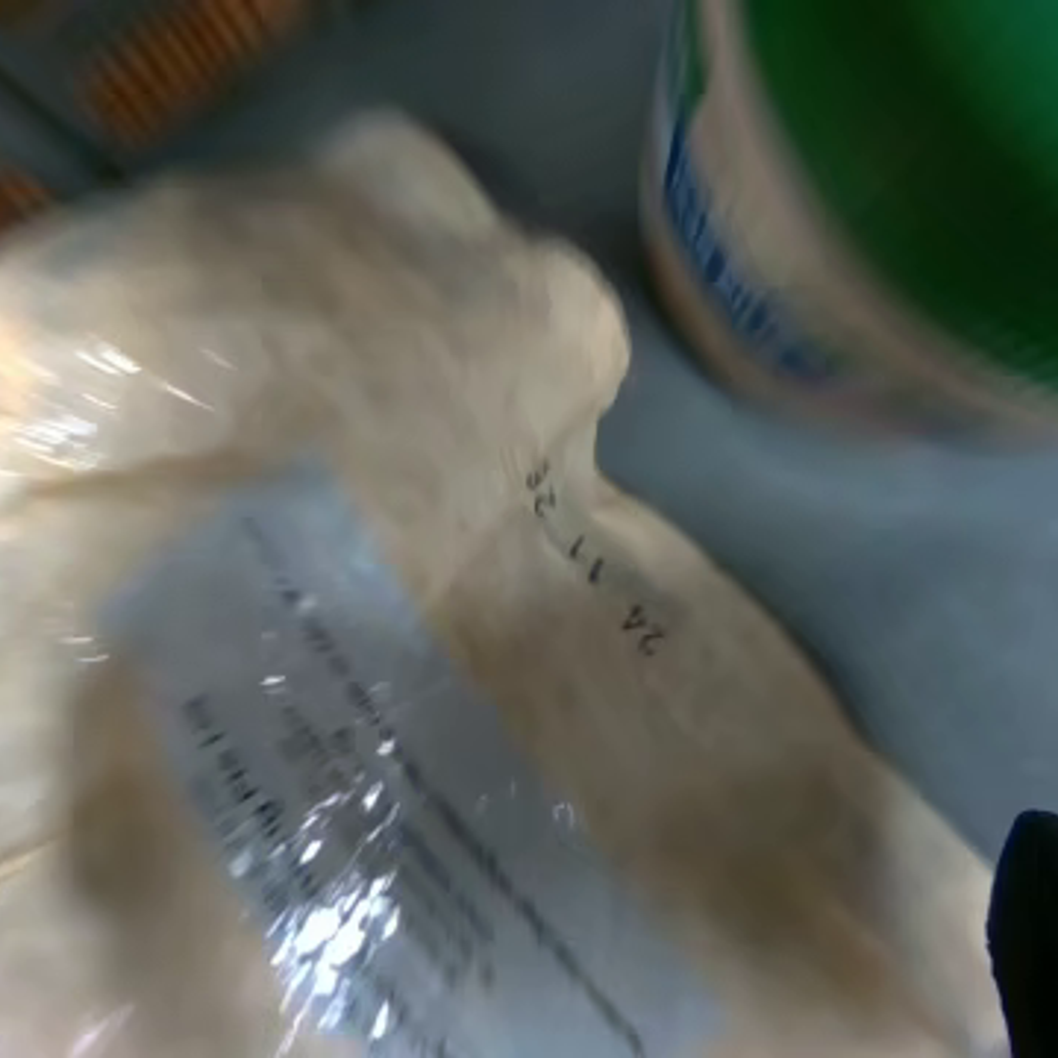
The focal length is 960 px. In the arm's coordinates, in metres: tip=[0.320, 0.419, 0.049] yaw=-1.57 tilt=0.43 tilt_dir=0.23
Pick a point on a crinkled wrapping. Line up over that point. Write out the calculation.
Crinkled wrapping: pixel (236, 324)
Going straight down, the gripper lands at: (467, 791)
Gap right in the picture ≈ -0.029 m
Gap up in the picture ≈ 0.058 m
Picture right, in the arm's axes = (cos(yaw), sin(yaw)) = (cos(-1.57), sin(-1.57)) = (0.001, -1.000)
Picture up, in the arm's axes = (-sin(yaw), cos(yaw)) = (1.000, 0.001)
Move = gap right × picture right + gap up × picture up = -0.029 × (0.001, -1.000) + 0.058 × (1.000, 0.001) = (0.058, 0.029) m
Target = tip + move = (0.320, 0.419) + (0.058, 0.029) = (0.378, 0.448) m
Distance to move = √(0.058² + 0.029²) = 0.065 m
Lined up before the move (within 0.02 m)? 0.065 ≥ 0.02, so no
